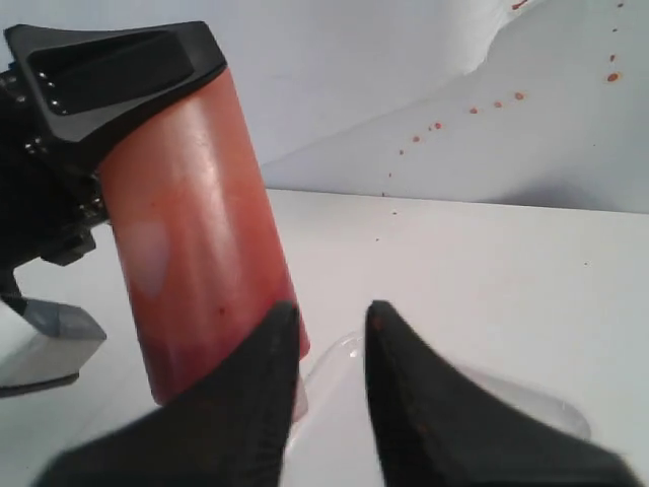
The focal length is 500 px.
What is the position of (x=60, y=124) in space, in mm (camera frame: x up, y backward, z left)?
(32, -165, 86)

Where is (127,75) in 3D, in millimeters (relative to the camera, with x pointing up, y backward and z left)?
(50, -173, 67)

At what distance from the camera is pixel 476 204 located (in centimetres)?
59.3

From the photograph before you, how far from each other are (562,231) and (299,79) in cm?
33.3

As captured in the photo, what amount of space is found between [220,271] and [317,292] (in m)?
0.34

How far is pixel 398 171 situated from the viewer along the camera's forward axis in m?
0.62

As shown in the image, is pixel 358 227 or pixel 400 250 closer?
pixel 400 250

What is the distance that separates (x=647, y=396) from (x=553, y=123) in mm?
487

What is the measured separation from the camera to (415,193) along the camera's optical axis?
62.7cm

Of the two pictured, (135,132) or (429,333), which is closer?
(135,132)

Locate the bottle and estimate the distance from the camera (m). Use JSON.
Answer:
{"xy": [198, 244], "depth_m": 0.172}

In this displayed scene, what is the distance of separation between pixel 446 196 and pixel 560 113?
159 mm

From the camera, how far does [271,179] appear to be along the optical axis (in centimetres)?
70.6

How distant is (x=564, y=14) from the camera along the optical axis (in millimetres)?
449

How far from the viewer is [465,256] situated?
51.5cm

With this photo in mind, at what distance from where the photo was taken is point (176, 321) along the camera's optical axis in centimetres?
17.2

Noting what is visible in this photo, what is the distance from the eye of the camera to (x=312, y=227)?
611mm

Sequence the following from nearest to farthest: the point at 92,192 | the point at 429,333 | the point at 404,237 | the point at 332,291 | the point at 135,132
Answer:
the point at 135,132 < the point at 92,192 < the point at 429,333 < the point at 332,291 < the point at 404,237
